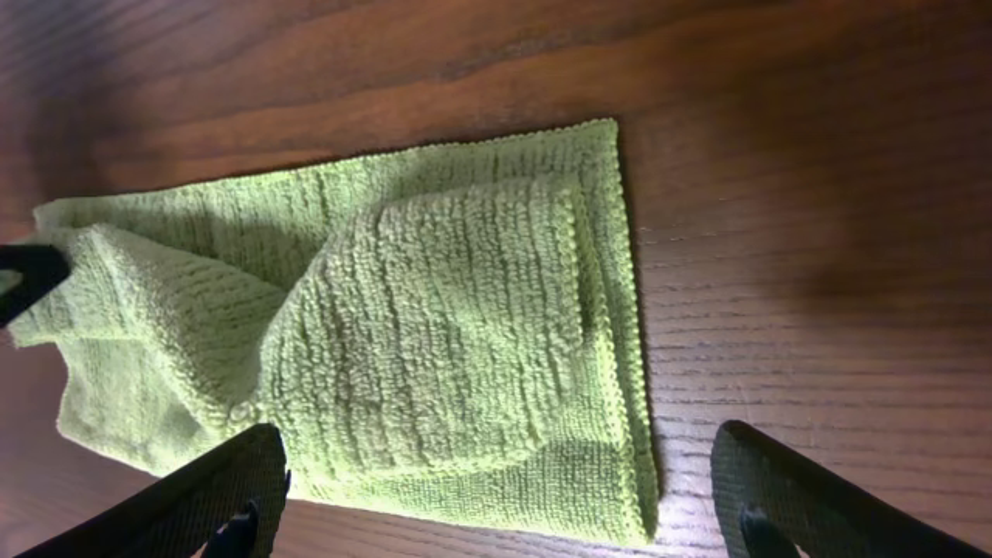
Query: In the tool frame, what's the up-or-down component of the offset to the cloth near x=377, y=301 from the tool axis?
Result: 0.3 in up.
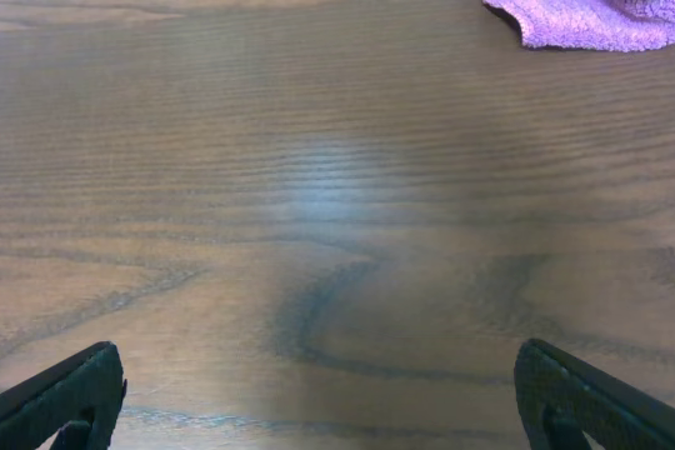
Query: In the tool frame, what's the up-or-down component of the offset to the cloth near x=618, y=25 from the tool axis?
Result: 3.1 in up.
